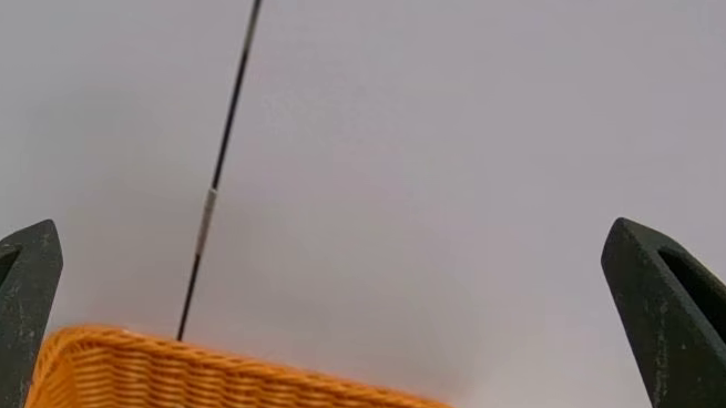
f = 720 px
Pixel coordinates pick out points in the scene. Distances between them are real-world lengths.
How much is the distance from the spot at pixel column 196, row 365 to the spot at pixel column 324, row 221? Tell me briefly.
Estimated: 13.1cm.
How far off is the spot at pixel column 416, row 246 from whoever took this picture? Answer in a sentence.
It's roughly 42.9cm from the lens.
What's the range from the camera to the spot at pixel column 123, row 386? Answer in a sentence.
The spot at pixel column 123, row 386 sits about 44.8cm away.
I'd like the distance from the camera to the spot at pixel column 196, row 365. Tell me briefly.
Close to 45.1cm.
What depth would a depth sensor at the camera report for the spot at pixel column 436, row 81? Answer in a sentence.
The spot at pixel column 436, row 81 sits about 37.9cm away.
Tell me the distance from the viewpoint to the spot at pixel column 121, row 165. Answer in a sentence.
I'd say 39.3cm.
